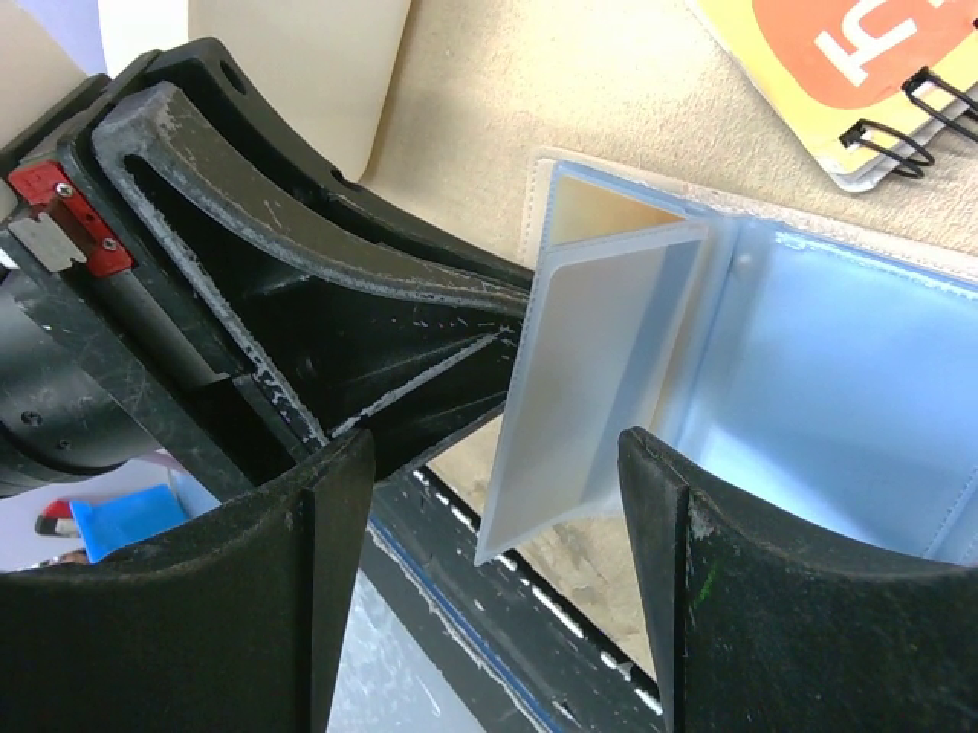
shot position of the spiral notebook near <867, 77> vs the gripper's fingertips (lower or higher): higher
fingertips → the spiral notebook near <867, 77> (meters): 0.11
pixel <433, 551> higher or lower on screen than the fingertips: lower
